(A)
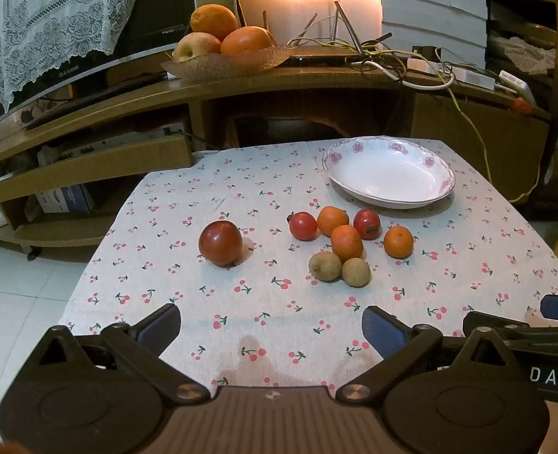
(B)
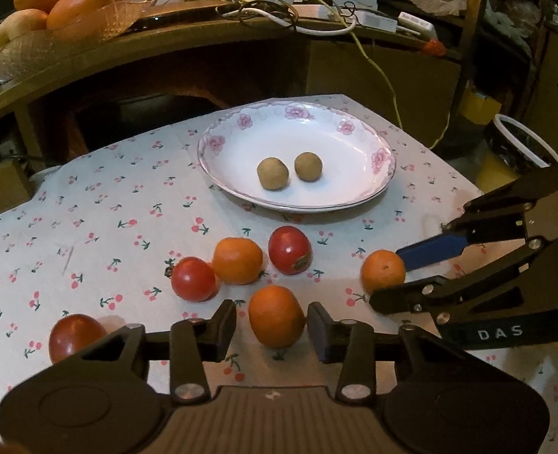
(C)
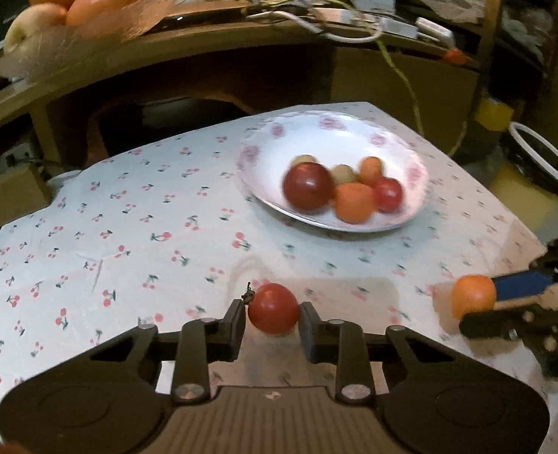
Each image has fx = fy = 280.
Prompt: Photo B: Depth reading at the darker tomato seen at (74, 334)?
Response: About 4.6 in from the camera.

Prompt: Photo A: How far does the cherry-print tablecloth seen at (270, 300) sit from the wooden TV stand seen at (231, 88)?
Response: roughly 13.5 in

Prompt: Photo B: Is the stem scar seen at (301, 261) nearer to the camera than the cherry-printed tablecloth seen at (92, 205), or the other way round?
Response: I'd say the stem scar.

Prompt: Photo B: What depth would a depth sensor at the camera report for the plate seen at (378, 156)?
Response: 10.4 in from the camera.

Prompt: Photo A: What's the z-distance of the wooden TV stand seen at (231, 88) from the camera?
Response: I'd say 16.3 in.

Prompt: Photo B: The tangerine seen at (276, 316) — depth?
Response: 5.4 in from the camera.

